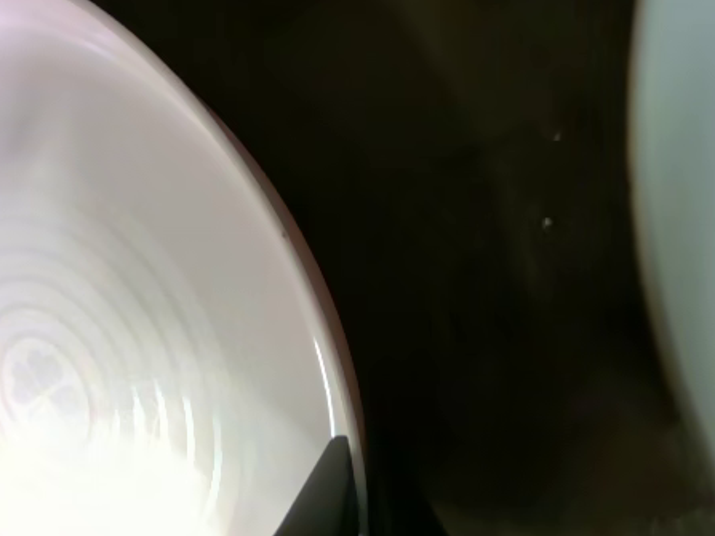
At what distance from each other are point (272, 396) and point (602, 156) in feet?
0.254

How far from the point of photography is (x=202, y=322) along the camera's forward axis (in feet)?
0.373

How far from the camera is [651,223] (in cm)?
7.6

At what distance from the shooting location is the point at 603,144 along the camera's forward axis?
0.076 meters

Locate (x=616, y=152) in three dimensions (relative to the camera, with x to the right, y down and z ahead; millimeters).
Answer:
(38, -17, 76)

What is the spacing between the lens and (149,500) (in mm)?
130

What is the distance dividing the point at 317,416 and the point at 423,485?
25mm

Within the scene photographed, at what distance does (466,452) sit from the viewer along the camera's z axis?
0.094 metres

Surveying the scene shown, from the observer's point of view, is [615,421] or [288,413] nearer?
[615,421]

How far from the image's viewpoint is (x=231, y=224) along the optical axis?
106mm

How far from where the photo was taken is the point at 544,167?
0.080 m

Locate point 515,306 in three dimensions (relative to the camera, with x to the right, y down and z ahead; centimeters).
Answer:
(2.6, 0.6, 8.5)

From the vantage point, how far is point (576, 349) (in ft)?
0.271

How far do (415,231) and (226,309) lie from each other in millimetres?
46

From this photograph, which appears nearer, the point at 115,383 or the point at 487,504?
the point at 487,504

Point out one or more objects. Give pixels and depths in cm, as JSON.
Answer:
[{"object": "gripped plate", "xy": [96, 308], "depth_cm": 12.5}]

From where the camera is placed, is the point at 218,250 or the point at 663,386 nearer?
the point at 663,386

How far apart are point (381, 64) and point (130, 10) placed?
57 millimetres
